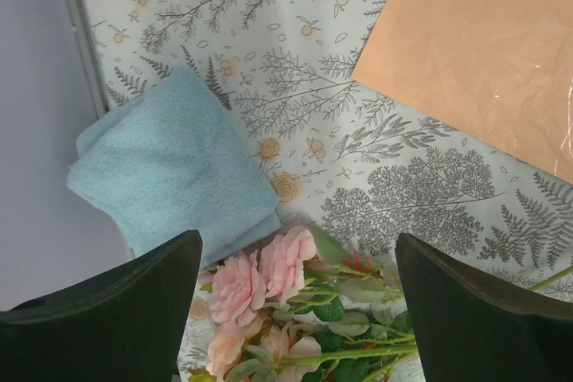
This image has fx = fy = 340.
Q1. Before grasping the paper @ <517, 68>, does the gripper need to go left? Reply YES or NO.
A1. NO

Q2. The bouquet @ <285, 286>: nearer than 9 cm to the end effector's fingertips? Reply YES or NO.
A2. NO

Q3. How far is the paper @ <517, 68> from me, looking through this camera?
A3. 26.7 cm

